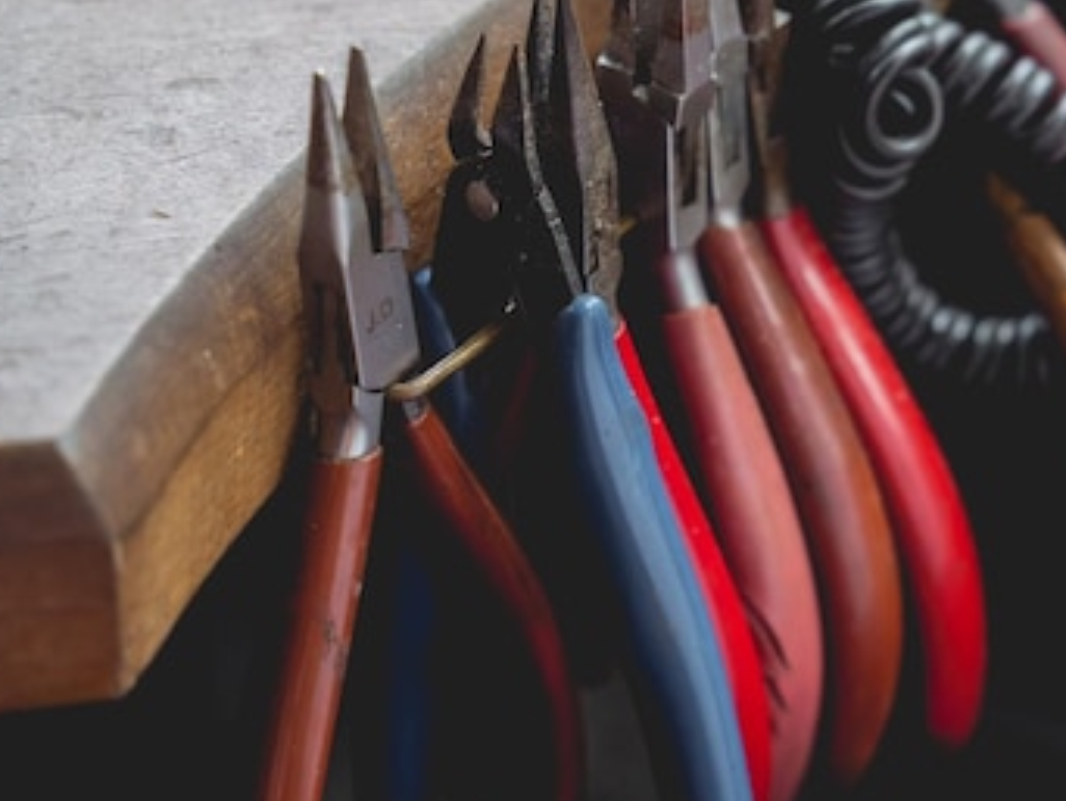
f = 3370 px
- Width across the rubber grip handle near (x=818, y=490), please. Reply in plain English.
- 11 mm, roughly.
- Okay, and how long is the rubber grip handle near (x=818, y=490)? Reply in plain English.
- 77 mm, roughly.
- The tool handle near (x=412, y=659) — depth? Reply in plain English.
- Approximately 464 mm.
